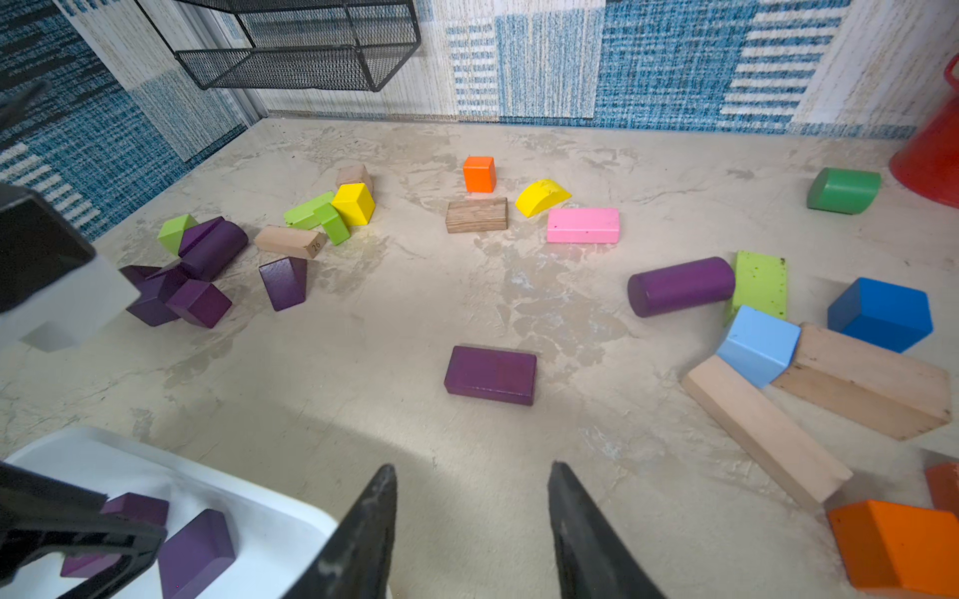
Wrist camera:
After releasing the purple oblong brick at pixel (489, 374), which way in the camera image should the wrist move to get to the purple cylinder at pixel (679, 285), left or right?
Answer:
right
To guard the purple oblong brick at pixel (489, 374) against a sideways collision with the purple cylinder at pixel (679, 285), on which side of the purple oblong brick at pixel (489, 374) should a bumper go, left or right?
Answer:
right
